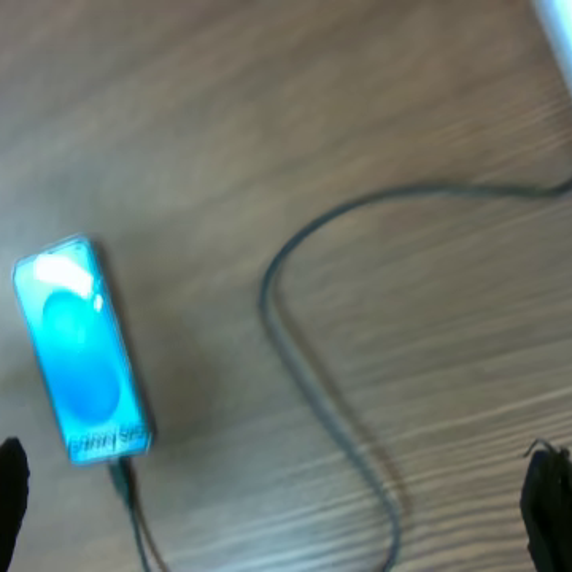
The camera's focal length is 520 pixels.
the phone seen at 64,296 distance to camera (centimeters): 35
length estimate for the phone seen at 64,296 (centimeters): 15
